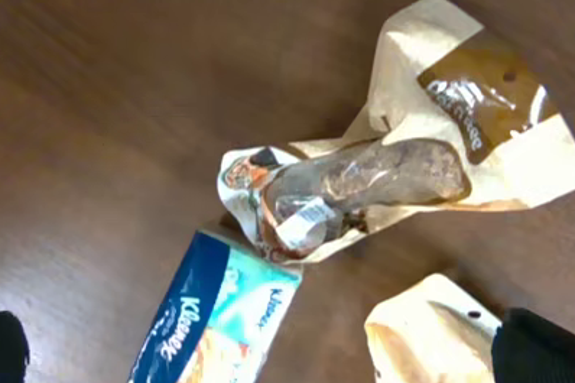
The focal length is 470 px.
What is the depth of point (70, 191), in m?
0.363
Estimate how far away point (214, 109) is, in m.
0.350
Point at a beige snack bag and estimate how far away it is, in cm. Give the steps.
Position in the image: (457, 142)
Opposite edges: (252, 242), (534, 73)
Size in pixels = sqrt((534 - 252)^2 + (242 - 73)^2) = 329 px
Real size: about 20.2 cm
Depth = focal length * real size / size in pixels = 470 * 20.2 / 329 = 28.9 cm
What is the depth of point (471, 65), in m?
0.289
